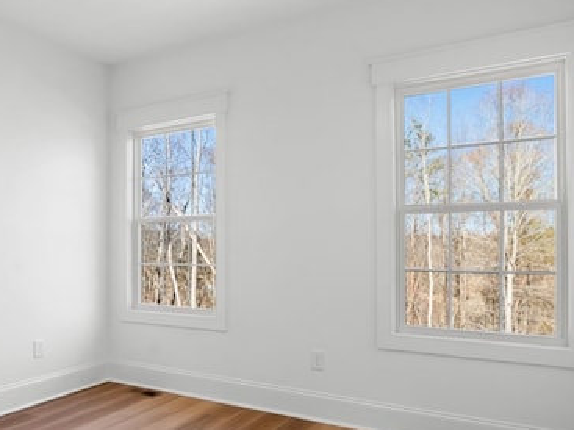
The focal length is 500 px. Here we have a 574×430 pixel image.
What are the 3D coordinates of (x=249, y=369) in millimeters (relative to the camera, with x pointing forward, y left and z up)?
(3562, 281, -1132)

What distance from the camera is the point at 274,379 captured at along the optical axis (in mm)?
3478

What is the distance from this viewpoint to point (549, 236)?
9.96ft

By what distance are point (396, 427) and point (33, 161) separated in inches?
122

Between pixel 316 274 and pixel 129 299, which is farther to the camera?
pixel 129 299

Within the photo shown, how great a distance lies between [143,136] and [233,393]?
2291 mm

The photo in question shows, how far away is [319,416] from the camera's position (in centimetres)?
331

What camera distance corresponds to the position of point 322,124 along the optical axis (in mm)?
3466

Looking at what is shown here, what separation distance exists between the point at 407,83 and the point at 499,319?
5.00ft

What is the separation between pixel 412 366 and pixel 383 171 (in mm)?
1217

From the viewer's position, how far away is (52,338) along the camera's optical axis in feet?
11.7

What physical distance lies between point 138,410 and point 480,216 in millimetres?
2560

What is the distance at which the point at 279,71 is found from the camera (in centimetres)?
364

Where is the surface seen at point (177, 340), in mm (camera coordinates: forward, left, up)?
(3825, 877, -1001)

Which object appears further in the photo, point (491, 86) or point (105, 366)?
point (105, 366)

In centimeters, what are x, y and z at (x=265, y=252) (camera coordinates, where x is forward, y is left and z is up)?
(359, 17, -27)

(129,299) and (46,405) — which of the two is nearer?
(46,405)

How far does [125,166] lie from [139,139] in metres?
0.28

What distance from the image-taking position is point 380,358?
127 inches

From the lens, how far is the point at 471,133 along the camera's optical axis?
3.25 metres

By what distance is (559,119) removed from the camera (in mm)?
3056
